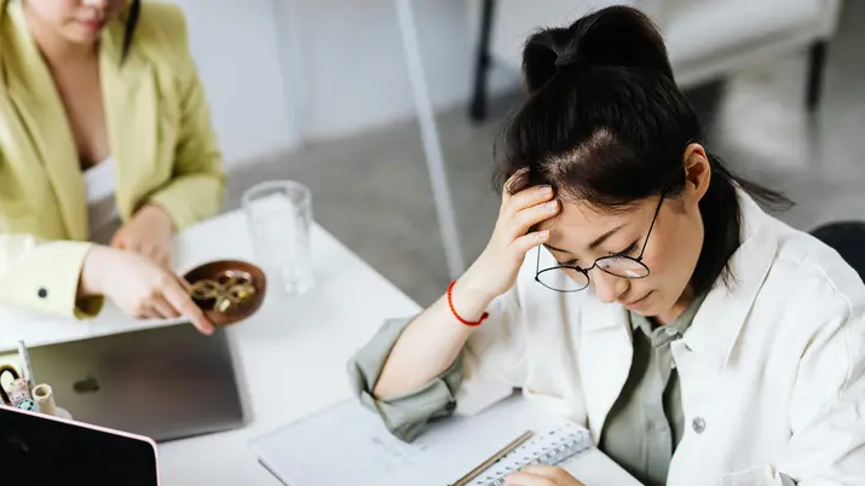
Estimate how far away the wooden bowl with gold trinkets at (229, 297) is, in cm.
142.9
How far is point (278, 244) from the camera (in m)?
1.540
